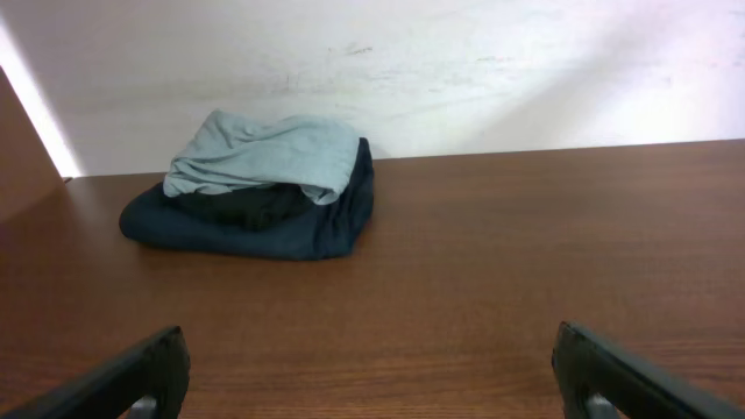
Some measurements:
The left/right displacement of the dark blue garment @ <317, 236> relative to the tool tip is 2.3 inches left.
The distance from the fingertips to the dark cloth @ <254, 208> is 13.3 inches.
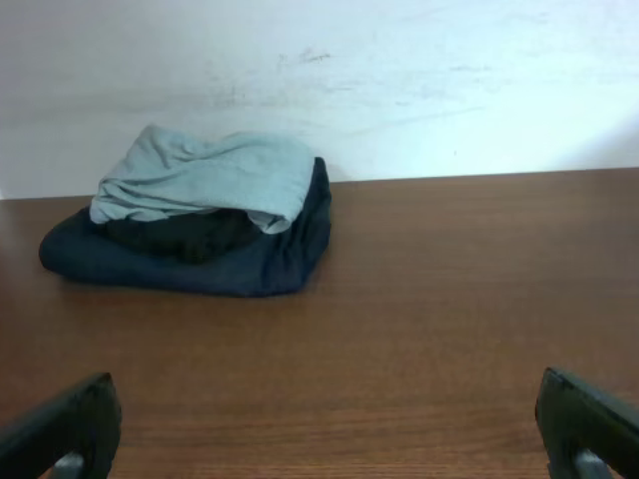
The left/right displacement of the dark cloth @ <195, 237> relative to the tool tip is 5.1 inches left.
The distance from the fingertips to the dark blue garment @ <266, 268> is 12.1 inches.
